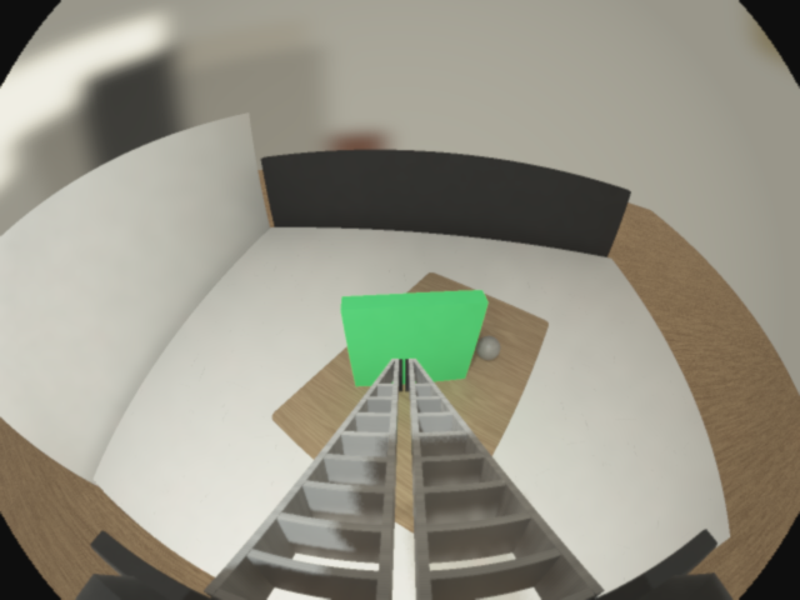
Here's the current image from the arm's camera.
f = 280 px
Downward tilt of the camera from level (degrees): 41
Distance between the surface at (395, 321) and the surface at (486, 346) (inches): 7
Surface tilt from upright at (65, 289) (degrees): 0
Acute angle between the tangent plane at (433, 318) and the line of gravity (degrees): 0
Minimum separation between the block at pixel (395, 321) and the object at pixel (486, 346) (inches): 1
